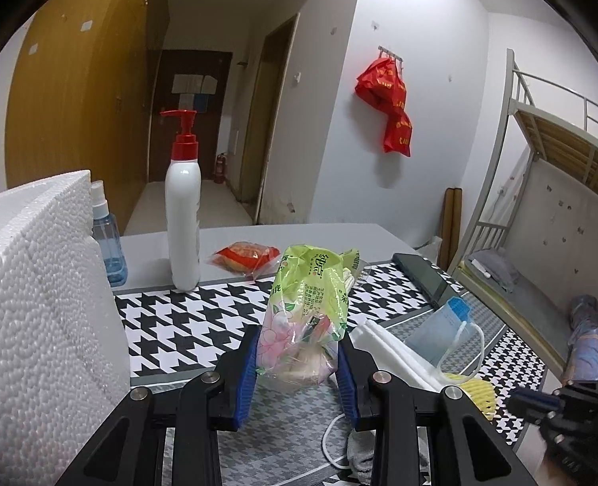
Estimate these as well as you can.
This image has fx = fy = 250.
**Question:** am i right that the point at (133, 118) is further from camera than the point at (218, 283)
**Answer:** yes

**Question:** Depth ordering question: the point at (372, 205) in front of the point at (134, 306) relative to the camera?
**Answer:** no

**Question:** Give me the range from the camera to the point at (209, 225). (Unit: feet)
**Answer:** 7.1 feet

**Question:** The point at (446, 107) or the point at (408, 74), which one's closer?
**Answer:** the point at (408, 74)

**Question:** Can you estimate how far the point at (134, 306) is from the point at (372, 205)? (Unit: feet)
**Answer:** 5.1 feet

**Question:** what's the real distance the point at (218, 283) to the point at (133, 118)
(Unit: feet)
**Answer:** 8.2 feet

